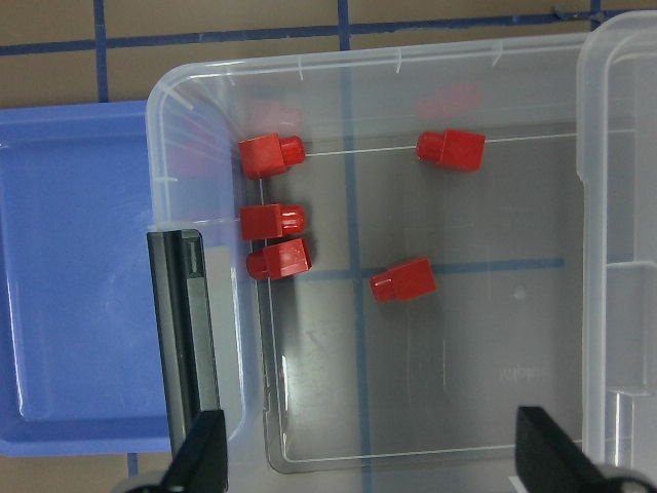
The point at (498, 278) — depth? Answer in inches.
18 inches or so.
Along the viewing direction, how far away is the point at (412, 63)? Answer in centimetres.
29 centimetres from the camera.
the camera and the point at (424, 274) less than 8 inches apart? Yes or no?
no
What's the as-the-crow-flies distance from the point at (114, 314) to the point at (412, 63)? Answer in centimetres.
It's about 37 centimetres.
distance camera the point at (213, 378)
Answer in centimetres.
The camera is 31 centimetres from the point at (213, 378).
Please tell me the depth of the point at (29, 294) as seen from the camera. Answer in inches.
The depth is 19 inches.
